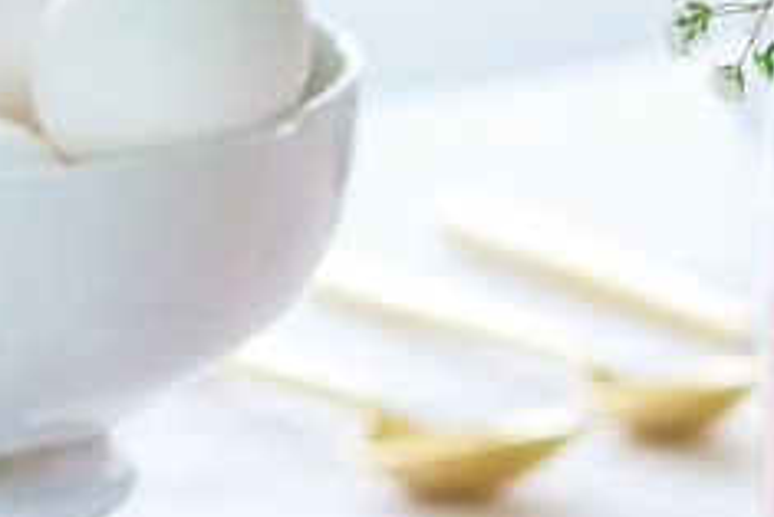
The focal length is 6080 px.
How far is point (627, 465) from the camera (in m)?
1.30
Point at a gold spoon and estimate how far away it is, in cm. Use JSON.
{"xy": [528, 334], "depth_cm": 136.2}
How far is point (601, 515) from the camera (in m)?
1.27
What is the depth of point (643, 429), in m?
1.31
